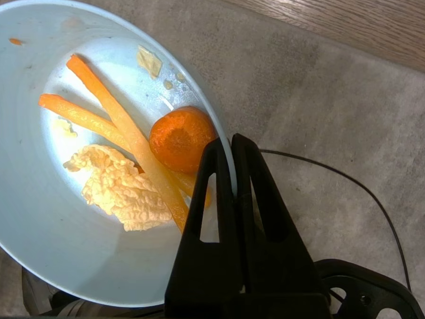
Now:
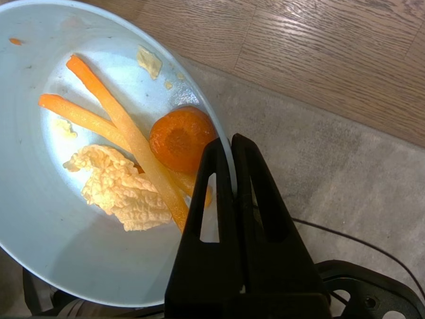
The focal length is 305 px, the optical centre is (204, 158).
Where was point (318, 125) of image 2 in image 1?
[273, 37]
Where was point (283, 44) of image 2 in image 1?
out of view
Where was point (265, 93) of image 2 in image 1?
[217, 4]
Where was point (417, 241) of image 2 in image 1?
[382, 164]
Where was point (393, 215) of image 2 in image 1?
[356, 135]
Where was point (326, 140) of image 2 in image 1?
[282, 54]
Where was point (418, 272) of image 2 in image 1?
[384, 199]
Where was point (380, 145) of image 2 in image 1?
[338, 56]
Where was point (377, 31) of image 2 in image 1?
out of view
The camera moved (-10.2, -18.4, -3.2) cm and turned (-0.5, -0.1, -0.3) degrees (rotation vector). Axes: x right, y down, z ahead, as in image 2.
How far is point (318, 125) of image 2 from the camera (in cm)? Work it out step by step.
Match in image 1: (273, 37)
Lens distortion: small
Without the rotation = (273, 37) rotated by (0.5, 0.1, 0.3) degrees = (274, 34)
Disparity in y = 34 - 125 = -91 px
Pixels from centre = 34 - 158 = -124 px
Depth = (focal length · move down - pixels from centre · move ahead) / disparity = (305 · (-18.4) - (-124) · (-3.2)) / (-91) = (-5612 - 396.8) / (-91) = -6008.8 / (-91) = 66.0 cm
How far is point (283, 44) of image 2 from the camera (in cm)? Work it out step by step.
Match in image 1: out of view, so can't triangulate
Depth ≈ 62.7 cm
